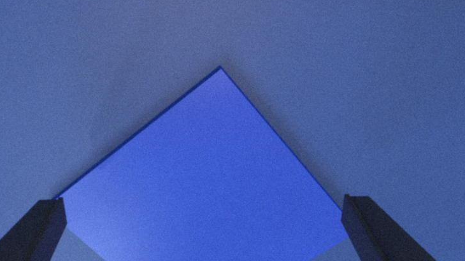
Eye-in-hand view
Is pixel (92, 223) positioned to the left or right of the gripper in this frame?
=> left
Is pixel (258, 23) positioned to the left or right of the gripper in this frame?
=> right
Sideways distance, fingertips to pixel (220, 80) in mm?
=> 6 right
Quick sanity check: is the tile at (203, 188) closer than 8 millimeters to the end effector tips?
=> No
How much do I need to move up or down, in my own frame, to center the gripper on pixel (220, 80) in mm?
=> 37 up
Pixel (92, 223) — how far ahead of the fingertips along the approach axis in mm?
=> 18
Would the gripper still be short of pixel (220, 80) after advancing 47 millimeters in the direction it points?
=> No
